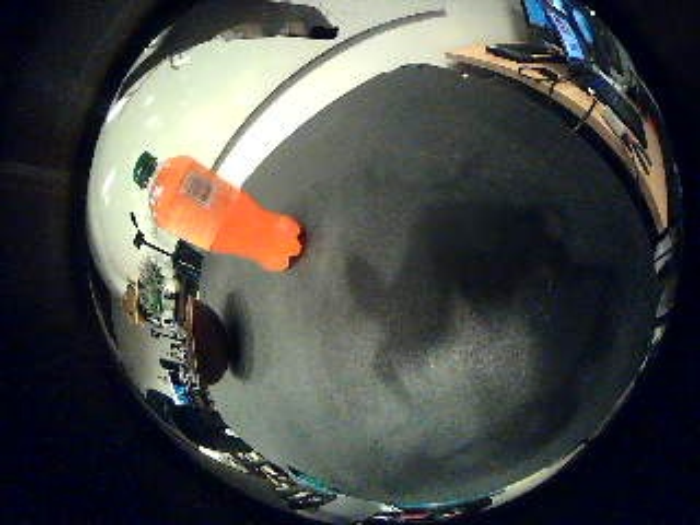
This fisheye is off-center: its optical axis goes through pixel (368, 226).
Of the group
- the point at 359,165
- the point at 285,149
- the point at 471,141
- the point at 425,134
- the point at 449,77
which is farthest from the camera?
the point at 285,149

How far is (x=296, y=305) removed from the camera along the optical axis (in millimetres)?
170

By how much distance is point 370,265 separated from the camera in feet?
0.509

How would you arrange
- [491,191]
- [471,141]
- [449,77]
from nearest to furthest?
[491,191]
[471,141]
[449,77]

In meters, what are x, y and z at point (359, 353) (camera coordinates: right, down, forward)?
(-0.019, 0.118, 0.119)

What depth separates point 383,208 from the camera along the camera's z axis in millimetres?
179

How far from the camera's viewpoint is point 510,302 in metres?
0.092

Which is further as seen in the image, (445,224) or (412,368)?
(445,224)

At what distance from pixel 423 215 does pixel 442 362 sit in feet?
0.415

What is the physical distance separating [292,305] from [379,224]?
14.8 centimetres

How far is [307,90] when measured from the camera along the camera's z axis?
1.372 feet

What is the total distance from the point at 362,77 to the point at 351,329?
63.6 centimetres

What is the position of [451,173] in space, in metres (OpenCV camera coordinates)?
(0.074, -0.047, 0.162)

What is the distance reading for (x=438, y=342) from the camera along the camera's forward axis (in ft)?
0.334

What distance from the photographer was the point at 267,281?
0.212 metres

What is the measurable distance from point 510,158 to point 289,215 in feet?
1.039

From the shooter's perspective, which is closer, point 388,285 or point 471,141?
point 388,285

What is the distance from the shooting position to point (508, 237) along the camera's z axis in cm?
11.3

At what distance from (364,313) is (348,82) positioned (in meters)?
0.614

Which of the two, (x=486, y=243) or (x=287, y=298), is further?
(x=287, y=298)

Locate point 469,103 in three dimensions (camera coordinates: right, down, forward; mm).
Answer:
(134, -174, 199)

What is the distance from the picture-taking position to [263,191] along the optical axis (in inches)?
14.62

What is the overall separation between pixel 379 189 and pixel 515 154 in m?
0.159
